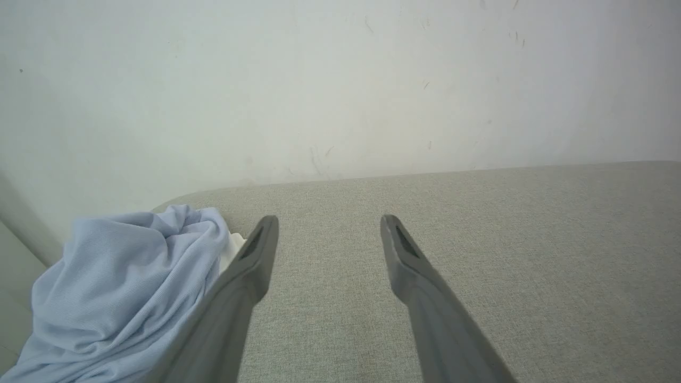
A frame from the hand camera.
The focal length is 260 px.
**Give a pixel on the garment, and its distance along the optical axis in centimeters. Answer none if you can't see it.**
(x=122, y=292), 19.4 centimetres

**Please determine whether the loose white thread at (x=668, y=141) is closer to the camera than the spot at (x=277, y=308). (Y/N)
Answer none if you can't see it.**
none

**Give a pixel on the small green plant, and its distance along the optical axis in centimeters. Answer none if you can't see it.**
none

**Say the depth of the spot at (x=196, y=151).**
57.1 centimetres

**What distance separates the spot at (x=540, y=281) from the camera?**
24.9 centimetres

